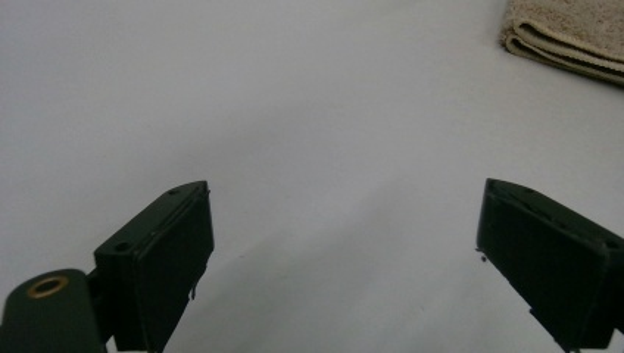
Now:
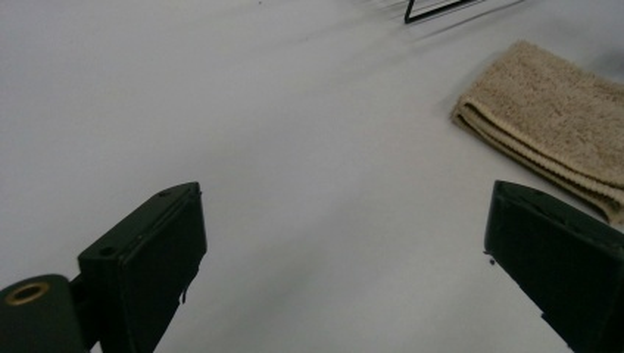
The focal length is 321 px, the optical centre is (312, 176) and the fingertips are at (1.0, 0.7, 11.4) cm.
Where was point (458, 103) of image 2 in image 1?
[511, 25]
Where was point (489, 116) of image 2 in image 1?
[547, 32]
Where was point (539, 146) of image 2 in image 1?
[602, 51]
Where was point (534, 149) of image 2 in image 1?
[599, 55]
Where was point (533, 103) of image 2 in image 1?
[579, 14]
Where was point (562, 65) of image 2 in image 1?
out of view
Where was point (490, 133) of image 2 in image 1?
[550, 49]
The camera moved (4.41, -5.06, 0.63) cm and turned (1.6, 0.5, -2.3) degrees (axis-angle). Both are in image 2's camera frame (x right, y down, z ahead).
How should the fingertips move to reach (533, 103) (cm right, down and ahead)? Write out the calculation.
Same point in image 1: (579, 14)
Lens distortion: small
With the camera's turn undone = (579, 14) rotated by (-1.6, -0.5, 2.3) degrees = (577, 37)
Parallax in y = 37 - 103 = -66 px
Pixels from centre = 37 - 176 = -139 px
Depth = (focal length * move down - pixels from centre * move ahead) / parallax = (321 * (-5.06) - (-139) * 0.63) / (-66) = (-1624.26 - (-87.57)) / (-66) = -1536.69 / (-66) = 23.3 cm
Right of the camera ≈ 16.3 cm
Down from the camera ≈ -5.4 cm
From the fingertips = (right, down, depth) - fingertips = (16.3, -5.4, 23.3) - (1.0, 0.7, 11.4) = (15.3, -6.1, 11.9) cm
Between the fingers? no
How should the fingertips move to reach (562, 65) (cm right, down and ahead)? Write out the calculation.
Same point in image 1: out of view, so can't triangulate
Estimated depth ≈ 25.7 cm
Right of the camera ≈ 20.3 cm
Down from the camera ≈ -9.0 cm
From the fingertips = (right, down, depth) - fingertips = (20.3, -9.0, 25.7) - (1.0, 0.7, 11.4) = (19.3, -9.7, 14.3) cm
Between the fingers? no
